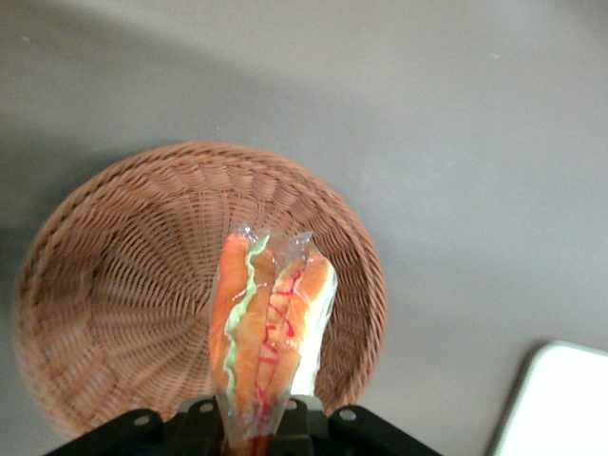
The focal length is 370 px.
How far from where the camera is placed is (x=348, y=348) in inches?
13.33

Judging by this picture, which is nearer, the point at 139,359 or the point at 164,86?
the point at 164,86

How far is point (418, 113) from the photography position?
0.350 meters

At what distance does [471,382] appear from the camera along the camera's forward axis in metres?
0.416

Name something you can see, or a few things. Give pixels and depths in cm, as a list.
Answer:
- tray [560, 400]: 43.8 cm
- basket [115, 286]: 31.3 cm
- wrapped sandwich [271, 332]: 13.6 cm

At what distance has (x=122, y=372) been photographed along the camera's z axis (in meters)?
0.325

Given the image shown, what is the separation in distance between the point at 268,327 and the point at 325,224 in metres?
0.182

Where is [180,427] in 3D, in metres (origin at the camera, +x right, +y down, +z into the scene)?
(-0.036, 0.055, 0.105)

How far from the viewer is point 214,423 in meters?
0.106

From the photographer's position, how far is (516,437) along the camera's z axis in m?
0.436

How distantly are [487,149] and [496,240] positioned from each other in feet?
0.316

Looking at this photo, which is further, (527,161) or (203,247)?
(527,161)

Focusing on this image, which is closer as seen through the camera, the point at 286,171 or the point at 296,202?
the point at 286,171

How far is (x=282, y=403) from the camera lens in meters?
0.116

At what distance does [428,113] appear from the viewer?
0.352 m

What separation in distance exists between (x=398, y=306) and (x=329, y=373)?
0.328 ft

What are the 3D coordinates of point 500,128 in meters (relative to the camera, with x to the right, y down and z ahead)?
(0.194, -0.105, 0.368)

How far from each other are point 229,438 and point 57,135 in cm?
29.4
